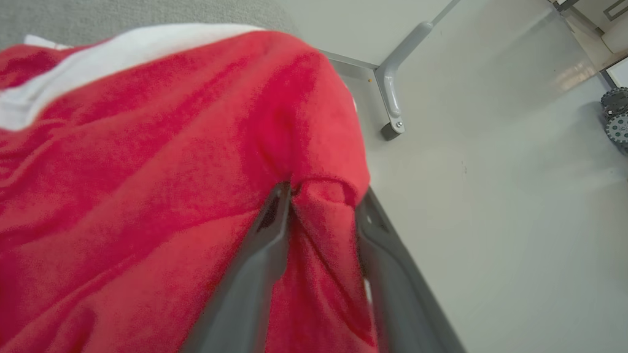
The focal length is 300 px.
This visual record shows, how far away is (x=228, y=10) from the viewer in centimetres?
22.7

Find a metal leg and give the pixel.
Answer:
(392, 92)

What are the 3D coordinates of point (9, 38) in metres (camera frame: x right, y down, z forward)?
(-0.142, -0.064, 0.131)

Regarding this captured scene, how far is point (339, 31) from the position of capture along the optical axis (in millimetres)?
709

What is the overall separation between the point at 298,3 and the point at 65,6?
52.6cm

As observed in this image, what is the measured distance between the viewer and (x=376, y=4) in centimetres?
66.5

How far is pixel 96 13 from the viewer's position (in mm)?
161

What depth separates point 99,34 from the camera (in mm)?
156

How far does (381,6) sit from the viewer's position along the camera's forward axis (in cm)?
67.4

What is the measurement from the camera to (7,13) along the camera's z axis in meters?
0.135

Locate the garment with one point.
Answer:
(131,190)

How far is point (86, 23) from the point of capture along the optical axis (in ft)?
0.510

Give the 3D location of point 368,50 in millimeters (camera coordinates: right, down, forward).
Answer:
(140, -327, 773)
